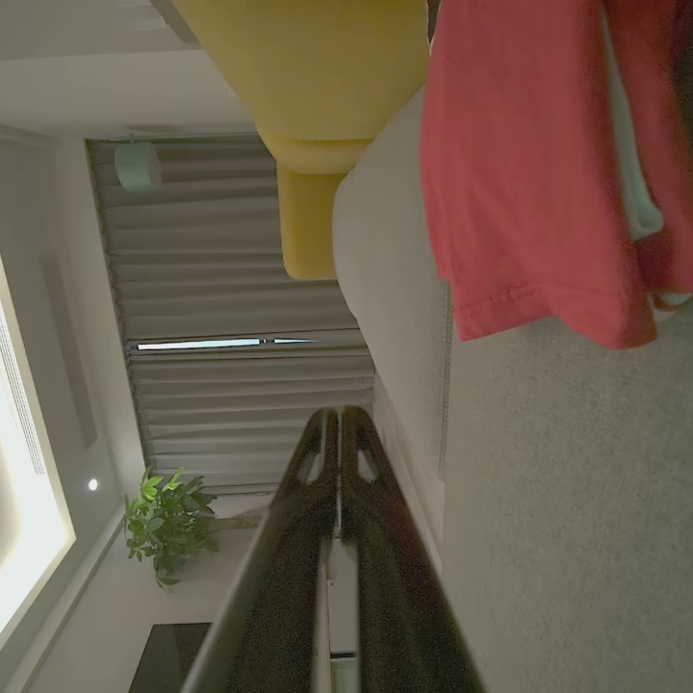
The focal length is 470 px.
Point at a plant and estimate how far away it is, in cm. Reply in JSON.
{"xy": [168, 513], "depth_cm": 341.6}
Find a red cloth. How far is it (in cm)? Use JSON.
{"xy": [541, 258], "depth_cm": 16.9}
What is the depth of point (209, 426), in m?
4.119
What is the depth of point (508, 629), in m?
0.276
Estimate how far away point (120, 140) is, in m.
3.388
